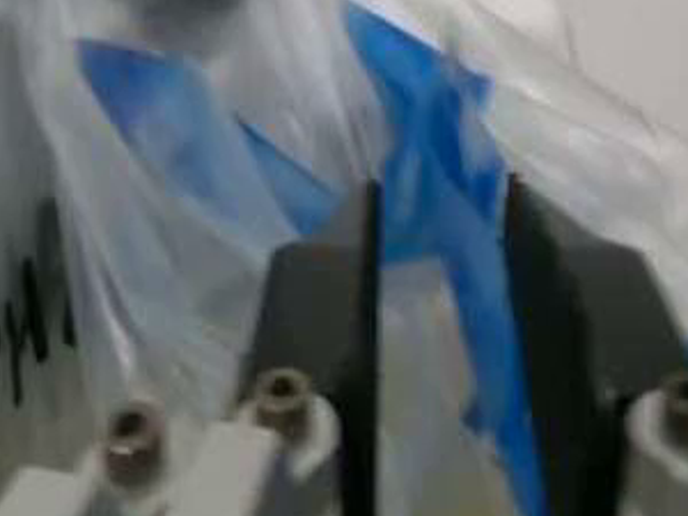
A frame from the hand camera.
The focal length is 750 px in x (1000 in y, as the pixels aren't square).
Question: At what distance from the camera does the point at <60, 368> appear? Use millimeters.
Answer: 246mm from the camera.

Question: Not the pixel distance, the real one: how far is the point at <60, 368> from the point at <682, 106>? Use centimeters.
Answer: Approximately 38.5cm.

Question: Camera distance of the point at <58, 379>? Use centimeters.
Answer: Roughly 24.6cm from the viewpoint.

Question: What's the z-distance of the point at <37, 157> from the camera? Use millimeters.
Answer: The point at <37, 157> sits about 226mm away.

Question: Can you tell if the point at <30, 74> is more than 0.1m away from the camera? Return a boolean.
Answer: true

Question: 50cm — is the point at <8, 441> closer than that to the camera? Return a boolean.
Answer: true

